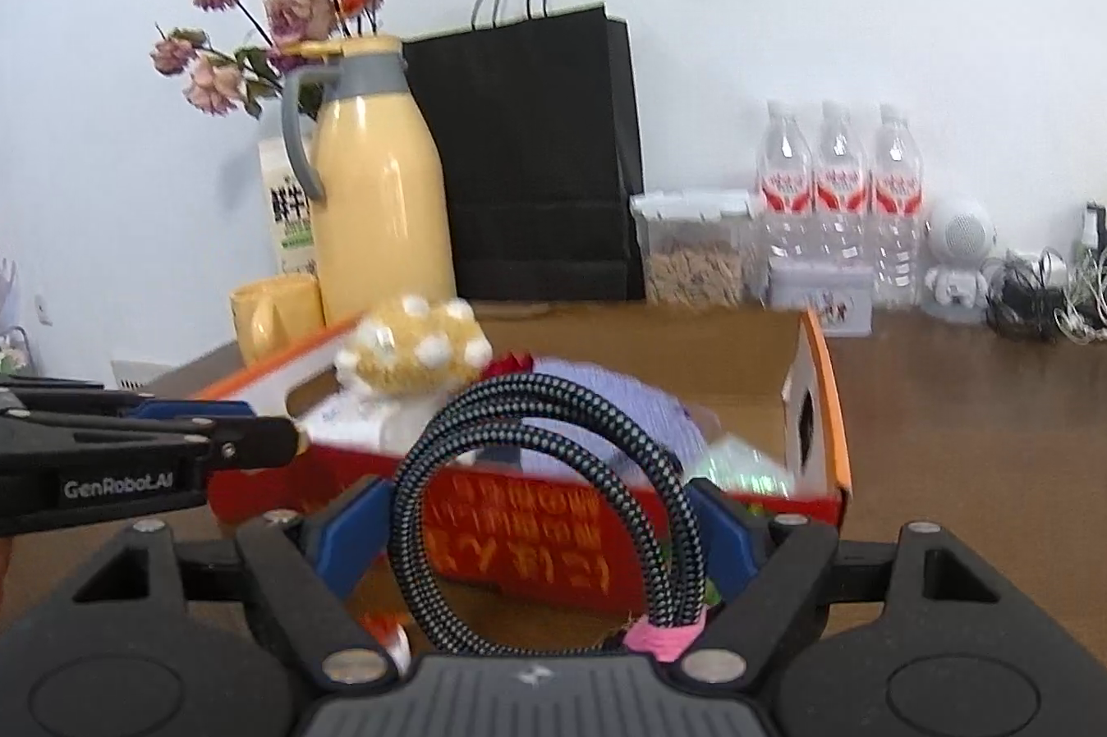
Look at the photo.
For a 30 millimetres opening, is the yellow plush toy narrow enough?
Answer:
no
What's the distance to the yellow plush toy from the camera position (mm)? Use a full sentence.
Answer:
The yellow plush toy lies at roughly 332 millimetres from the camera.
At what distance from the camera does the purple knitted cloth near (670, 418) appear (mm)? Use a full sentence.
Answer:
The z-distance from the camera to the purple knitted cloth near (670, 418) is 326 millimetres.
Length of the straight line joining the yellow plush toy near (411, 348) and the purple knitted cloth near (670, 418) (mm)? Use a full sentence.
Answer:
The estimated distance from the purple knitted cloth near (670, 418) to the yellow plush toy near (411, 348) is 147 millimetres.
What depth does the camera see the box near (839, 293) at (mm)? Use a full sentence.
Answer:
In camera coordinates, the box near (839, 293) has a depth of 530 millimetres.
